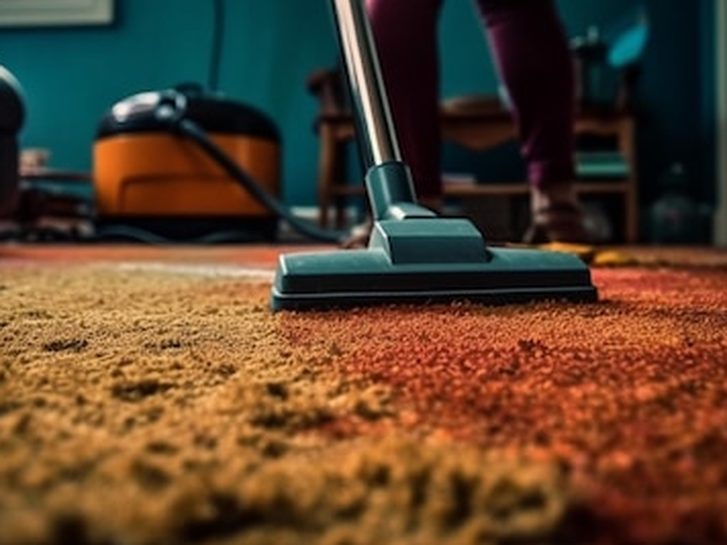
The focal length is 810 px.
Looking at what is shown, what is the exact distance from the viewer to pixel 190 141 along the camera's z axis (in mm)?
2233

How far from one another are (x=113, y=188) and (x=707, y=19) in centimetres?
189

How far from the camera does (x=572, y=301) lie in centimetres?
55

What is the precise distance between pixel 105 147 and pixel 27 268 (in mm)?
1415

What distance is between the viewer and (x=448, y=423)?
0.23 metres

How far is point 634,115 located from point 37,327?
217 centimetres

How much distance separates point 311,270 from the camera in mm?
509

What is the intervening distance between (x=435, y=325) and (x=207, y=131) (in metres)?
1.92

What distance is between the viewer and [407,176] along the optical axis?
1.97ft

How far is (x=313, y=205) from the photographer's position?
112 inches

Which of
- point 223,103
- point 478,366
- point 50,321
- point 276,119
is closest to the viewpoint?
point 478,366

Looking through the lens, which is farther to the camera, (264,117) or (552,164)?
(264,117)

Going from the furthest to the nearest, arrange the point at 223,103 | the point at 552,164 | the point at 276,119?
the point at 276,119
the point at 223,103
the point at 552,164

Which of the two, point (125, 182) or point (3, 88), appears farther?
point (125, 182)

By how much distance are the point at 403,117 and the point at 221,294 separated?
1.19 ft

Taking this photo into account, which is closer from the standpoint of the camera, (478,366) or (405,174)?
(478,366)

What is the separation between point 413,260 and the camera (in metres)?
0.53

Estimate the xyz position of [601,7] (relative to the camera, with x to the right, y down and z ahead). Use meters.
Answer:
(0.78, -0.87, 2.66)

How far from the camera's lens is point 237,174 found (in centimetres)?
220

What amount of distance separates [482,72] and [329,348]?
2.52 meters

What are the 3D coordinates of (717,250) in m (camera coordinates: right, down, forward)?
(0.74, -0.05, 1.70)

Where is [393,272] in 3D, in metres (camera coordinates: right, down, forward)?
(0.02, 0.00, 0.52)

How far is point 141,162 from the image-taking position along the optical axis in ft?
7.45
